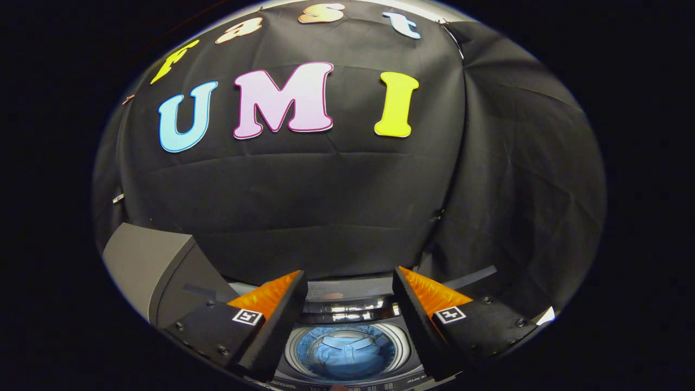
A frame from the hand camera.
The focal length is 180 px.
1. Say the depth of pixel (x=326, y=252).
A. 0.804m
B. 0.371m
A.
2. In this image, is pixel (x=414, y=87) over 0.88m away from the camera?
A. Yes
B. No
B.
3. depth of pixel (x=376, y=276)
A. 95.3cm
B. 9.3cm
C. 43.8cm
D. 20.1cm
A.
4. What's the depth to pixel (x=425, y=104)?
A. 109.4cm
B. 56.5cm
B.
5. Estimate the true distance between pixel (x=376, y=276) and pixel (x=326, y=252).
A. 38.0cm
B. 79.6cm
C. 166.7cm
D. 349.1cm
A.
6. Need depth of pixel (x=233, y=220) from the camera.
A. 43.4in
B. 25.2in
B.
